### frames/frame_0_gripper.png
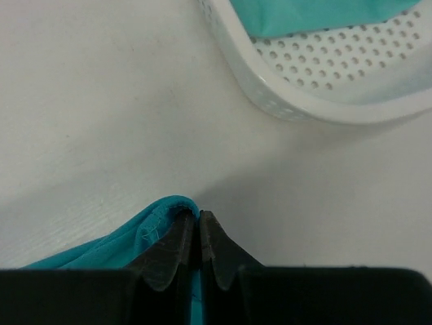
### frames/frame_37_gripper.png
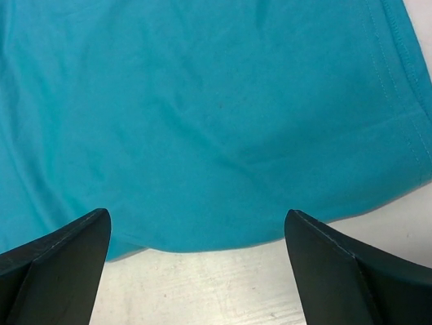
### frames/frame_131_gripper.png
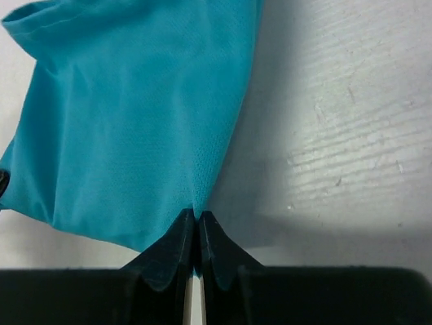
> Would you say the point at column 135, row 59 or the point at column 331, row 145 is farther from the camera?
the point at column 135, row 59
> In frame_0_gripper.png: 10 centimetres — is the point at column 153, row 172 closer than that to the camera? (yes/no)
no
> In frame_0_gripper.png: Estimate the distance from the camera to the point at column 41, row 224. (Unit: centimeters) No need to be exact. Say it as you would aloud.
twenty-two centimetres
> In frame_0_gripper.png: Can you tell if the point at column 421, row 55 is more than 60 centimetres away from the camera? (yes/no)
no
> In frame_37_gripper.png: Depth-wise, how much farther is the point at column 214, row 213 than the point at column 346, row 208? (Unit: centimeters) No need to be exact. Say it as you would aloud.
four centimetres
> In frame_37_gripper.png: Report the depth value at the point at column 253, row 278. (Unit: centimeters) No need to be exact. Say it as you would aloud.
twenty-six centimetres
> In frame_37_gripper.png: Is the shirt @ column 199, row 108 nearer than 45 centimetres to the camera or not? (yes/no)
yes
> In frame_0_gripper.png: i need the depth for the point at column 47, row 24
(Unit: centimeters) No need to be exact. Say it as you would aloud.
twenty-four centimetres
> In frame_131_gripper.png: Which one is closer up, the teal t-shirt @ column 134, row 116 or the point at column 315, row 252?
the point at column 315, row 252
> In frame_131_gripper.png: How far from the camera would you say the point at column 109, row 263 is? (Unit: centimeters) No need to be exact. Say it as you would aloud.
twenty-three centimetres
